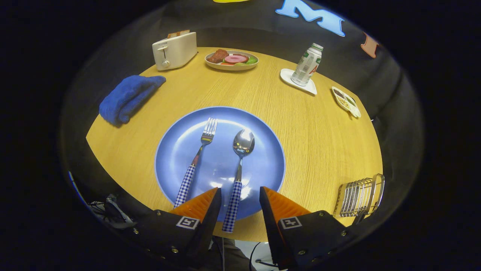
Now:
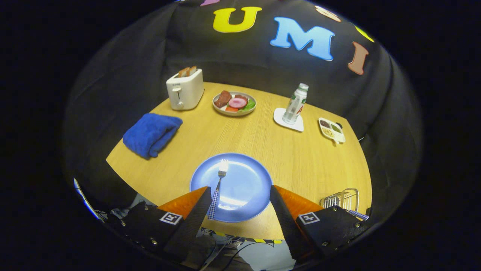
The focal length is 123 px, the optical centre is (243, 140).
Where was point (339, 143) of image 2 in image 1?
[355, 117]
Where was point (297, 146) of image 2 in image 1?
[311, 111]
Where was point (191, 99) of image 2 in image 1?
[179, 57]
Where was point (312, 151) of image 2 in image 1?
[329, 119]
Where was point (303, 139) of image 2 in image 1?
[318, 103]
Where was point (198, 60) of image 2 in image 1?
[194, 27]
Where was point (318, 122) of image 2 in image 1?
[331, 91]
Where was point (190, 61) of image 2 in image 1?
[185, 28]
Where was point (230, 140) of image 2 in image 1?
[222, 95]
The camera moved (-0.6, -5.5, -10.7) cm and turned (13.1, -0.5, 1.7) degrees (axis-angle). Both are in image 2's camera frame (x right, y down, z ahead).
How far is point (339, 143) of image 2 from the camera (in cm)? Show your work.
In image 1: (355, 117)
Lens distortion: too large to triangulate
Depth by eye: about 45.2 cm
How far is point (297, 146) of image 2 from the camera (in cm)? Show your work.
In image 1: (311, 111)
Lens distortion: too large to triangulate
Depth by eye: about 40.8 cm
